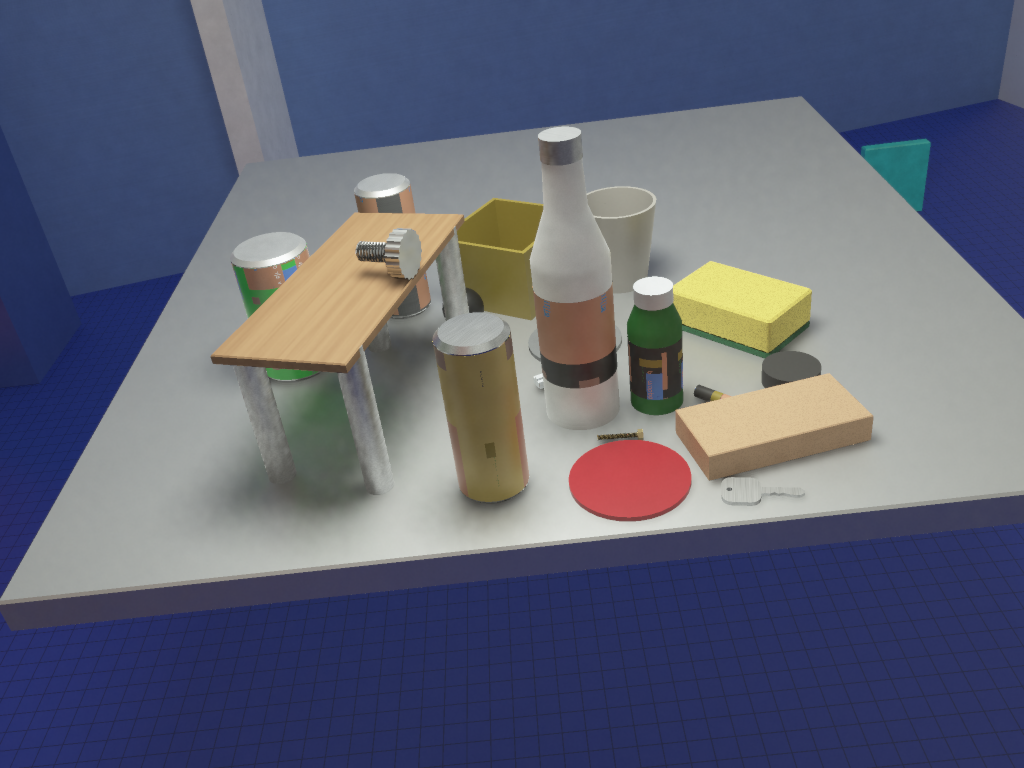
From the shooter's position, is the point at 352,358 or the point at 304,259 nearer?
the point at 352,358

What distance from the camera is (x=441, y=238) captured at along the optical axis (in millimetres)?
792

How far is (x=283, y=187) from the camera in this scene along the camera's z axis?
1299mm

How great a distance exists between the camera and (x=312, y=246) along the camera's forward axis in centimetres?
112.2

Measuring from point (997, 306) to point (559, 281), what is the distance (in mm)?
424

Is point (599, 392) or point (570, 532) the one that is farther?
point (599, 392)

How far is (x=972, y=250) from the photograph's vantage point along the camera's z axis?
285.1 cm

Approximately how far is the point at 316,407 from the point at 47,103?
104.06 inches

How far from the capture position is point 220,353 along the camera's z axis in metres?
0.67

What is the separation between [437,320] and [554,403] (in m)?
0.22

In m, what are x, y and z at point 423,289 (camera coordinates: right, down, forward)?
(-0.087, -0.093, 0.941)

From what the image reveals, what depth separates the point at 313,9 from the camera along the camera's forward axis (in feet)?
9.97

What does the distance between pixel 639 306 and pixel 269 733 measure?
4.170 ft

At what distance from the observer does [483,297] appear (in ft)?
3.06

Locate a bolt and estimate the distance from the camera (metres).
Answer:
(394, 253), 0.711 metres

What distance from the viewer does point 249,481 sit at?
0.75 m

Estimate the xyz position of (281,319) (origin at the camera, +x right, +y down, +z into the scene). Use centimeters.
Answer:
(-16.9, -4.7, 70.2)

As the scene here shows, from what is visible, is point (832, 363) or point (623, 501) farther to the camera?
point (832, 363)
